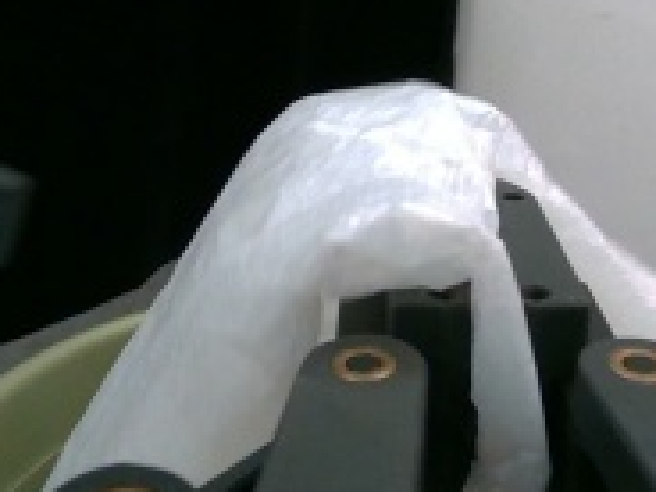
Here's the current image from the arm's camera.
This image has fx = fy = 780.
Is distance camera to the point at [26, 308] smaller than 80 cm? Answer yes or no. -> no
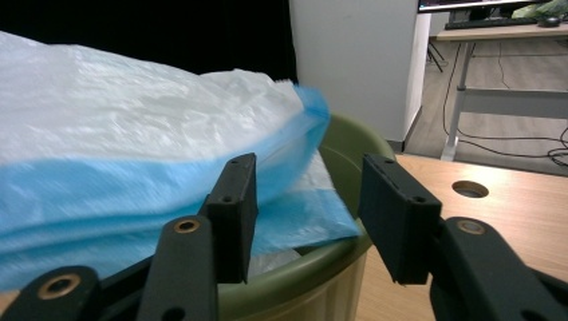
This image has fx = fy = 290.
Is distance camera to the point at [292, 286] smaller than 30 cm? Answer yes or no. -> yes
